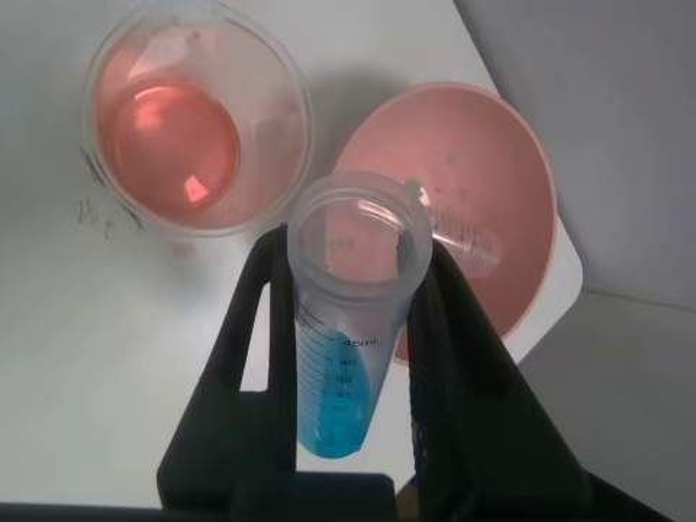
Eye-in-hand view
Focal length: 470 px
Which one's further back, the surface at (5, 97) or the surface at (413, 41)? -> the surface at (413, 41)
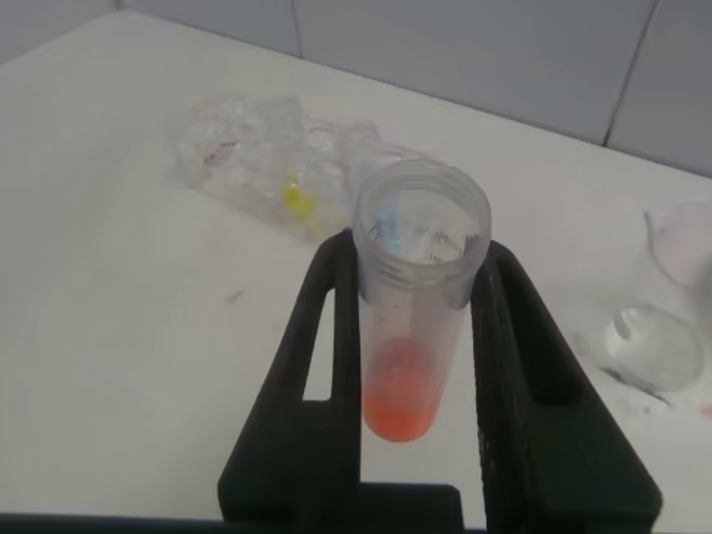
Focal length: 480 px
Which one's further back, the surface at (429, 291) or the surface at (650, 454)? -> the surface at (650, 454)
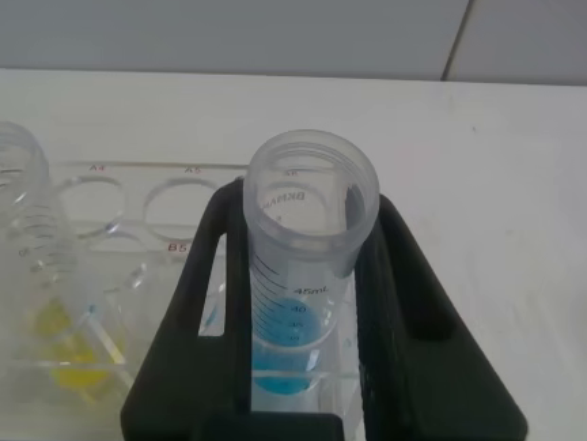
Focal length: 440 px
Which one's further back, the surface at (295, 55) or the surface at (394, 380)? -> the surface at (295, 55)
